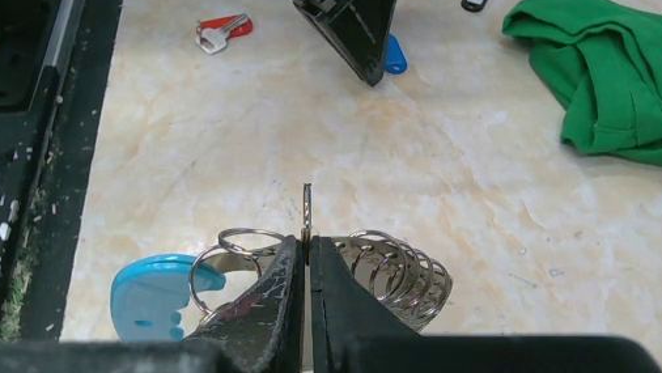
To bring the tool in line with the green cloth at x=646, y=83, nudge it right.
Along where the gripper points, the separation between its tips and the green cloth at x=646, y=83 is 224 mm.
